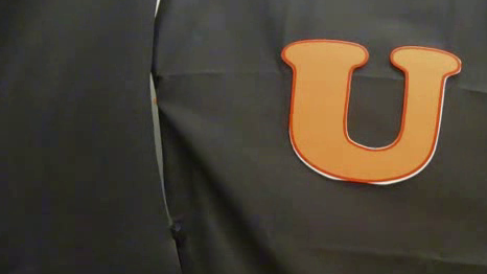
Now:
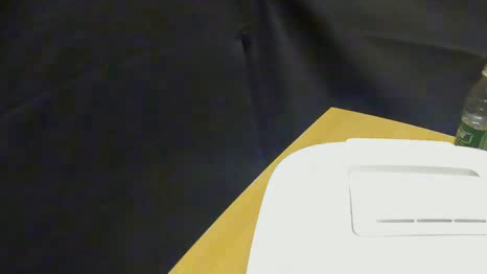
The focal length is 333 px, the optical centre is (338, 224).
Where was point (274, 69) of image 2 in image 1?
[211, 268]
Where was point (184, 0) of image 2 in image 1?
[111, 194]
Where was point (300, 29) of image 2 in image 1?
[234, 231]
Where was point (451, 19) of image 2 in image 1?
[393, 221]
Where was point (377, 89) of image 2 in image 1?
out of view
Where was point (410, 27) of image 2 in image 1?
[348, 233]
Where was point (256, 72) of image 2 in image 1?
[193, 269]
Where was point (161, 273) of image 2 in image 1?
out of view
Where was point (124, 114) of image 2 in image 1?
out of view
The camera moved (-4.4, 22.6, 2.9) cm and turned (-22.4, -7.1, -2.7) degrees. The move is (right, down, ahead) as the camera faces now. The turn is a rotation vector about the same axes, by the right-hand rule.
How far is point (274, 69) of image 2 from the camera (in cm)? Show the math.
In image 1: (211, 268)
Lens distortion: too large to triangulate
Depth ≈ 68.2 cm
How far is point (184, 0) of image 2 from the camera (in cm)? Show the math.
In image 1: (111, 194)
Lens distortion: too large to triangulate
Depth ≈ 46.7 cm
